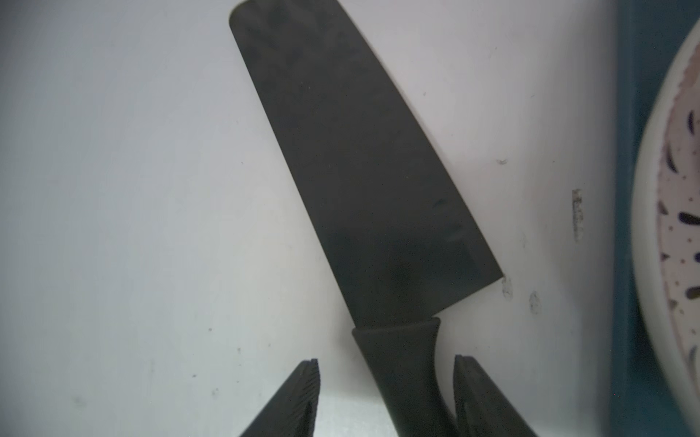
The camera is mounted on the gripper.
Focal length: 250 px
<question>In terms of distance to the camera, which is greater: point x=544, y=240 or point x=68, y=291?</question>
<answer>Point x=68, y=291.</answer>
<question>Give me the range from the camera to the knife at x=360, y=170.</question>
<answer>124mm.</answer>
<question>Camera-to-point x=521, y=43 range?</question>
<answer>123mm.</answer>
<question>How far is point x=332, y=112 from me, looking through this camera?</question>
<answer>131mm.</answer>
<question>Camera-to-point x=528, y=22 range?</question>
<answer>124mm.</answer>
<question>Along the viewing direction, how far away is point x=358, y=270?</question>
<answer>117mm.</answer>
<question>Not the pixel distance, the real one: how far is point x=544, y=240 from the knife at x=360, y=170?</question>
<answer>88mm.</answer>
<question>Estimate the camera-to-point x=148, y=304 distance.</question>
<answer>133mm.</answer>
